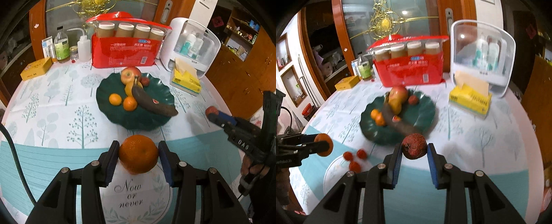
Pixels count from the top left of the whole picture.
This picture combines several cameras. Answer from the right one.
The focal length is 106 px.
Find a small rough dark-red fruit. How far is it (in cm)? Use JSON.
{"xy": [414, 146], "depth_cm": 11.5}
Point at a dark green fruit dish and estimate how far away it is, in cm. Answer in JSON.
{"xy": [422, 110], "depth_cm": 33.4}
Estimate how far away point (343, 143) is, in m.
0.286
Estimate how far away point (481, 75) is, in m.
0.294
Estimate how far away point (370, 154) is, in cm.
25.5
